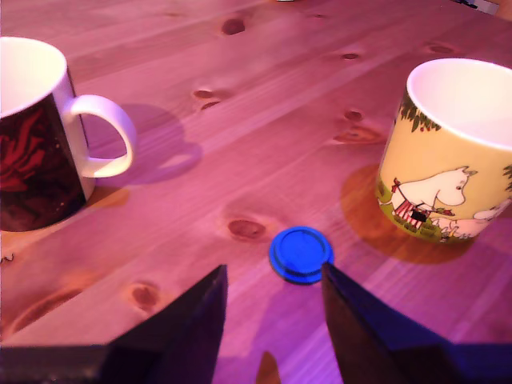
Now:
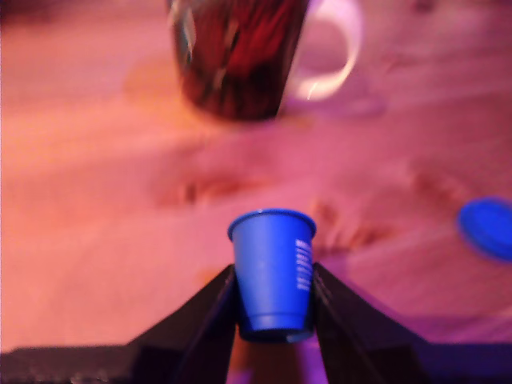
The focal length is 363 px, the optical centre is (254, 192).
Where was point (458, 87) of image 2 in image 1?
[267, 111]
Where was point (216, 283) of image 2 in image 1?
on the gripper
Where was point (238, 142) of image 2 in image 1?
[48, 248]
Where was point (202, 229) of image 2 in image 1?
hidden
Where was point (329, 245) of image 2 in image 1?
hidden
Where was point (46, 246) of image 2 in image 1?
out of view
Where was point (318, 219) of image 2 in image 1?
[137, 309]
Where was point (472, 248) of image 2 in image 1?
[282, 283]
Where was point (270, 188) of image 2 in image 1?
[85, 292]
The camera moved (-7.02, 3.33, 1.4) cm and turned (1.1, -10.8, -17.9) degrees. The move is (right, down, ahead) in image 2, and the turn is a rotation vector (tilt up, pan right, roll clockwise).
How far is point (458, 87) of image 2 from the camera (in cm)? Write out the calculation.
Same point in image 1: (267, 111)
Lens distortion: small
Corrected for the turn = (267, 111) rotated by (-1.1, 10.8, 17.9) degrees = (360, 135)
Shift in x = 360 - 458 = -98 px
Pixels from centre = 360 - 254 = 106 px
Depth = (focal length * move right - pixels from centre * move ahead) / shift = (363 * (-7.02) - 106 * 1.4) / (-98) = (-2548.26 - 148.4) / (-98) = -2696.66 / (-98) = 27.5 cm
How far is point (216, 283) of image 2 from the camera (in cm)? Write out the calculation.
Same point in image 1: it moves with the camera, so can't triangulate
Depth: about 11.4 cm
